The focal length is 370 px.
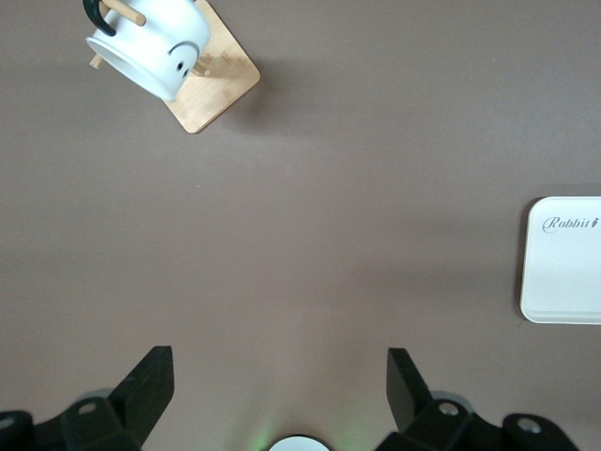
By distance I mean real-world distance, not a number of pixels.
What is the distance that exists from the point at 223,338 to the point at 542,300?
57.6 centimetres

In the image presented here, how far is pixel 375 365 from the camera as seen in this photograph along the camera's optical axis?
0.675 meters

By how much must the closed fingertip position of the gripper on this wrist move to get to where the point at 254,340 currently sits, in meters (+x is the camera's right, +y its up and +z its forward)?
(-0.083, -0.148, 0.525)

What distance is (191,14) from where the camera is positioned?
13.67 inches

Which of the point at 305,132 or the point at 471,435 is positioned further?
the point at 305,132

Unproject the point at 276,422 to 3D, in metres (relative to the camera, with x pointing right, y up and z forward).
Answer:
(-0.053, -0.380, 0.714)

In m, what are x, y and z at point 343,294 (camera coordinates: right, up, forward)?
(0.072, -0.117, 0.658)

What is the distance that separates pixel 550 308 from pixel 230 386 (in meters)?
0.603

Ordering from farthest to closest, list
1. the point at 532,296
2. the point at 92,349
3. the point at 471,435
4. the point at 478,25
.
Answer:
the point at 92,349
the point at 532,296
the point at 478,25
the point at 471,435

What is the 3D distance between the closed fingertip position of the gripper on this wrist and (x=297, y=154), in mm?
499

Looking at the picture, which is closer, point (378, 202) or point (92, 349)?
point (378, 202)

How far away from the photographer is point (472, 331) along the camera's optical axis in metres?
0.648

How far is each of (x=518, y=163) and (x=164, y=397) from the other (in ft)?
2.083

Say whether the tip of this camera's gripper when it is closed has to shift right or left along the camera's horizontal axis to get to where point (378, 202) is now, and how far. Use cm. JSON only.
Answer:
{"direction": "right", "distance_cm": 14.0}

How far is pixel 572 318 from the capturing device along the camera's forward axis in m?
0.627

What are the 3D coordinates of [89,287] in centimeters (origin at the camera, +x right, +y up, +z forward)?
(-41.5, -11.2, 70.1)

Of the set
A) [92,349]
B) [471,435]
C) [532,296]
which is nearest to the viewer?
[471,435]

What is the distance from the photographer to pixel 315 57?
0.597 meters

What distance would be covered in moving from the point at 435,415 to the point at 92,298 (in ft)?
2.479

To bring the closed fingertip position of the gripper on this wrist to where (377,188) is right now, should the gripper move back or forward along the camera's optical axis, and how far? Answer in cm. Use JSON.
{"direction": "forward", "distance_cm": 45.8}

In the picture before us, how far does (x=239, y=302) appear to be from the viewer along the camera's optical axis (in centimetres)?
67.9

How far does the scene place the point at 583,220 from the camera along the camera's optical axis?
23.56 inches

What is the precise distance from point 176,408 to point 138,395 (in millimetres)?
710

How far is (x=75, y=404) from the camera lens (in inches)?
4.15

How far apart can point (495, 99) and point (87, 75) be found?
69.4 centimetres

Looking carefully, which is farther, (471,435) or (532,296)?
(532,296)

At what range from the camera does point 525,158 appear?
1.946ft
